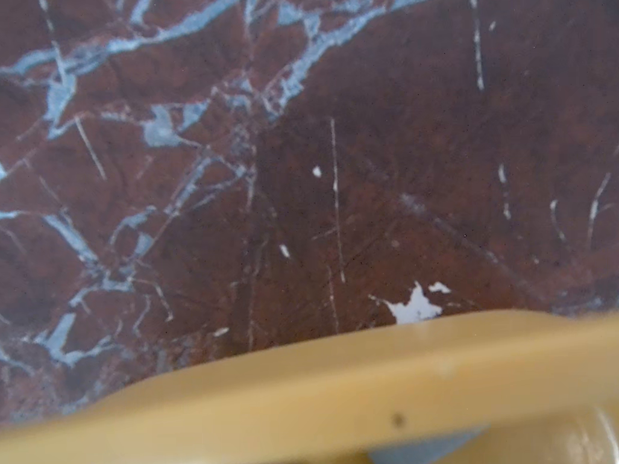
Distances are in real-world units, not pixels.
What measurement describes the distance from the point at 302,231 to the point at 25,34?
7.3 centimetres

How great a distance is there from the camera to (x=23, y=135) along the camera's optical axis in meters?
0.10

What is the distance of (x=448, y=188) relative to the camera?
3.68 inches

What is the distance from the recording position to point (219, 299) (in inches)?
3.90

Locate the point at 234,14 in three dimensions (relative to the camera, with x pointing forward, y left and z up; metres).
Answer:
(0.099, 0.016, 0.045)

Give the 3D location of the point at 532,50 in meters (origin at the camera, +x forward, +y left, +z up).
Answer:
(0.092, -0.051, 0.039)

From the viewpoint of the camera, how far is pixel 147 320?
101mm

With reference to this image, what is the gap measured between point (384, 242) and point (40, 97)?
0.272 feet

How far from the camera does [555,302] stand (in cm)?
9.0

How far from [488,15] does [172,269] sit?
0.298 feet

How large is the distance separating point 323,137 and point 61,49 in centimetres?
6.1

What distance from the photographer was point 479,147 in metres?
0.09

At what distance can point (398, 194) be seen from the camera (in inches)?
3.73

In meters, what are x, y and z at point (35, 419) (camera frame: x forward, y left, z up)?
(0.103, 0.065, -0.043)

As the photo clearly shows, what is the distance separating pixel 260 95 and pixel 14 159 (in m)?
0.06

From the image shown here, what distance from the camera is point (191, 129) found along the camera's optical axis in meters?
0.10

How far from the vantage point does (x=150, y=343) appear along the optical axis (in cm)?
10.1

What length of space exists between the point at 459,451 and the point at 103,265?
0.09 metres
